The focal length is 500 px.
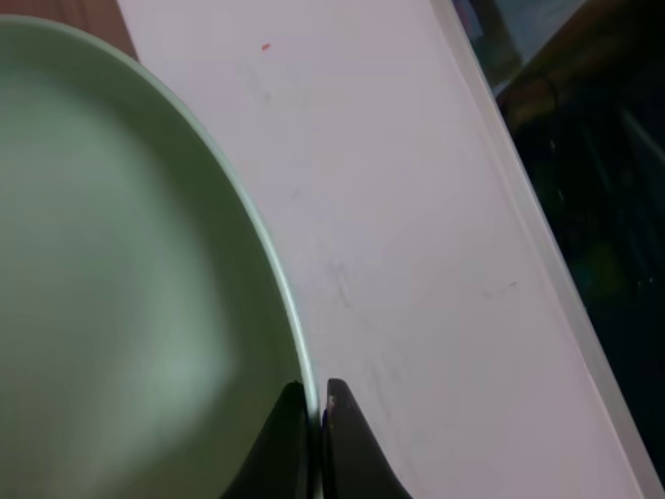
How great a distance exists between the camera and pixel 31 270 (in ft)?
0.459

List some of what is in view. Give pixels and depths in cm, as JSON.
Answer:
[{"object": "pale green-white plate", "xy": [48, 271], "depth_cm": 13.9}]

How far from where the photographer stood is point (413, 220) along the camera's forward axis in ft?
1.834

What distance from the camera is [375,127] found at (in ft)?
1.845

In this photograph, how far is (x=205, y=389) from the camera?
0.413ft

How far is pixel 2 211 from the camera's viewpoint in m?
0.138

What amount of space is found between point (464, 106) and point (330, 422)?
51.0cm

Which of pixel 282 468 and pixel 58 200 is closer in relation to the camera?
pixel 282 468

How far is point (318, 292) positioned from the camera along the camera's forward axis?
1.955ft

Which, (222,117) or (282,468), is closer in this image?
(282,468)

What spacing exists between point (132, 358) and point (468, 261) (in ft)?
1.503

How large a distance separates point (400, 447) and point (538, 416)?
0.153m

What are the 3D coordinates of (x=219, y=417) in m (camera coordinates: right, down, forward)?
(-0.028, 0.042, 0.124)

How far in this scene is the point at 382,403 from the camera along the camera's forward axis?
0.585m

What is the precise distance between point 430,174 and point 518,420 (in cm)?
27.8

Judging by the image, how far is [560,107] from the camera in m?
0.630

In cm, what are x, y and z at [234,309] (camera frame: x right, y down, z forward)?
(-2.4, 1.5, 12.3)

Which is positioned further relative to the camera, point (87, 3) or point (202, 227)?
point (87, 3)
